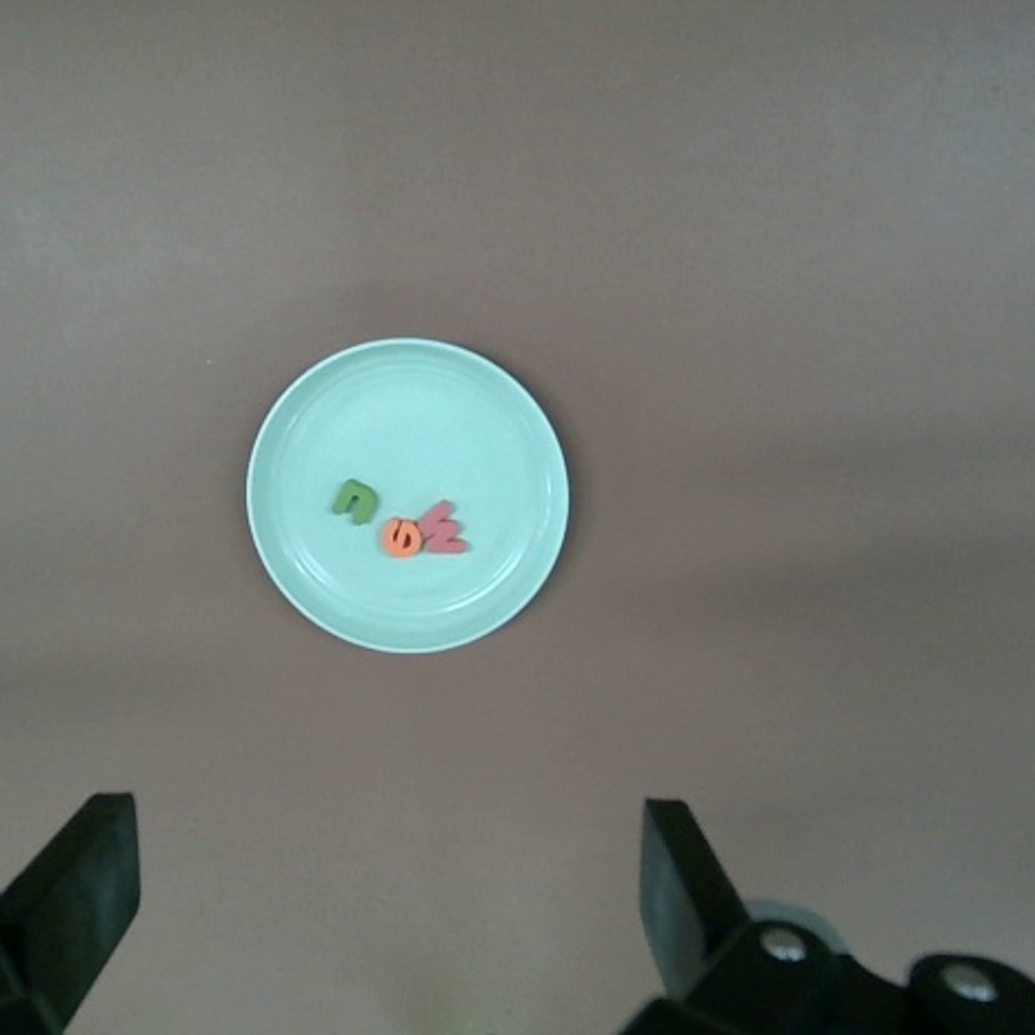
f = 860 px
width across the blue plate at x=416, y=418 - 7.8 inches.
distance camera to the blue plate at x=416, y=418 - 21.2 inches.
